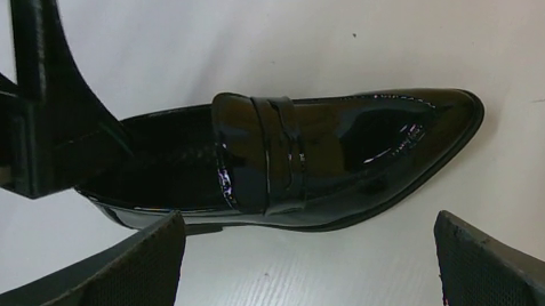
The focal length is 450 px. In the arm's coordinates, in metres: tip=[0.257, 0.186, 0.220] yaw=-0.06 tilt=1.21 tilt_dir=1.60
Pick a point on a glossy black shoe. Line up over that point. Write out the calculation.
Glossy black shoe: pixel (313, 163)
Spot straight below the gripper: (373, 272)
Offset right in the picture ≈ -0.030 m
Offset up in the picture ≈ 0.068 m
Picture right, in the arm's axes = (cos(yaw), sin(yaw)) = (cos(-0.06), sin(-0.06)) = (0.998, -0.060)
Picture up, in the arm's axes = (-sin(yaw), cos(yaw)) = (0.060, 0.998)
Move = offset right × picture right + offset up × picture up = -0.030 × (0.998, -0.060) + 0.068 × (0.060, 0.998) = (-0.026, 0.070) m
Goal = tip + move = (0.257, 0.186) + (-0.026, 0.070) = (0.231, 0.256) m
Length of the move = √((-0.026)² + 0.070²) = 0.075 m
Lined up to begin with (within 0.02 m)? 0.075 ≥ 0.02, so no
